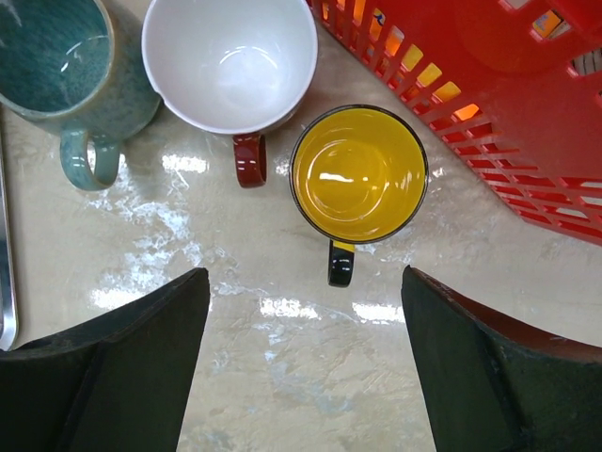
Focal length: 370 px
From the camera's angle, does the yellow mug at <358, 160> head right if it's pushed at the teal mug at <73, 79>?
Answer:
no
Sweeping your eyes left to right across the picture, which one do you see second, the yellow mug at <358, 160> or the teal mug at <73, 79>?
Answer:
the yellow mug
